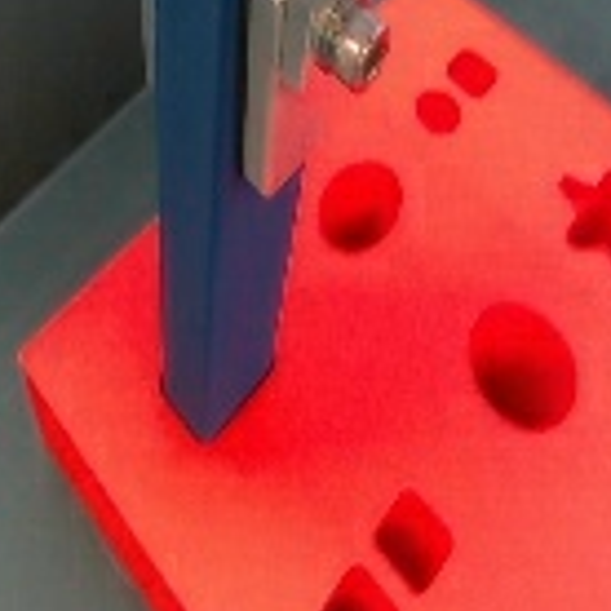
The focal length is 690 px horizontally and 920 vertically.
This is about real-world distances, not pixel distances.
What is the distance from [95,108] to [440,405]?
0.620 feet

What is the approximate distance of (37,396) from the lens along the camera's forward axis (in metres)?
0.218

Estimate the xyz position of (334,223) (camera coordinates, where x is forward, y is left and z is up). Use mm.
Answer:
(278, -11, 25)

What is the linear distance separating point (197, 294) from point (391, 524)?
9.2cm

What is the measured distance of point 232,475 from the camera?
21.2cm

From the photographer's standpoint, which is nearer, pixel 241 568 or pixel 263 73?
pixel 263 73

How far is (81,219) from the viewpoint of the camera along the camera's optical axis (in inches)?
11.78

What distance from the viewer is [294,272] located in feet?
0.805

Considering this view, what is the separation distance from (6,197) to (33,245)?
2.1 centimetres

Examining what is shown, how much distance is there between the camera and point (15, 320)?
27.4cm

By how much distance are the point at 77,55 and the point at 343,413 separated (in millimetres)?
174

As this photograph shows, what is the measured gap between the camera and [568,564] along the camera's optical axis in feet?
0.716

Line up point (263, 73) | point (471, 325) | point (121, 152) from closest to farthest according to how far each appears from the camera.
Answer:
point (263, 73) → point (471, 325) → point (121, 152)

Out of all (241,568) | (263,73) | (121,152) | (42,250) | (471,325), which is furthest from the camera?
(121,152)

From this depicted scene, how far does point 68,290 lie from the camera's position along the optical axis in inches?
11.19

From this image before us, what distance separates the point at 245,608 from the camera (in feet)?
0.648

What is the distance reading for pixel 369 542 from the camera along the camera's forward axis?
0.692 feet

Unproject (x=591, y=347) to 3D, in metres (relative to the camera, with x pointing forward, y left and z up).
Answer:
(0.251, -0.095, -0.010)

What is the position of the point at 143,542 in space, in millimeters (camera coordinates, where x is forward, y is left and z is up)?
(200, 47, -51)

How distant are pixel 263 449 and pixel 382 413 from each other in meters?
0.040

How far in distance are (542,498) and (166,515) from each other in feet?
0.374

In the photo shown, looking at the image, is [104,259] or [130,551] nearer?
[130,551]

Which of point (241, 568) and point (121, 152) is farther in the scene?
point (121, 152)
